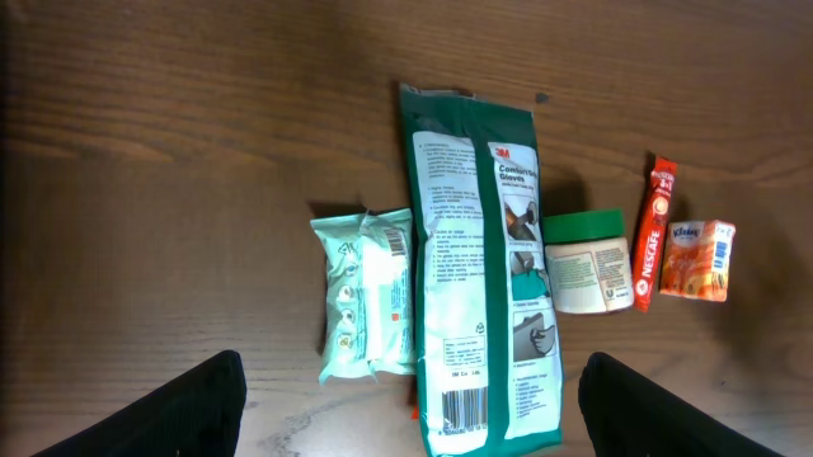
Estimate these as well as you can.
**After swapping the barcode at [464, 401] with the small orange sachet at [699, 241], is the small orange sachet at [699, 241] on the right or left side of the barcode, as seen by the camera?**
left

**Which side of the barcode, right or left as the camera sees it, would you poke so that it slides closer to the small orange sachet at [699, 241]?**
left

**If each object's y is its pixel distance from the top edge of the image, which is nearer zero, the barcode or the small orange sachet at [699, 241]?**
the small orange sachet

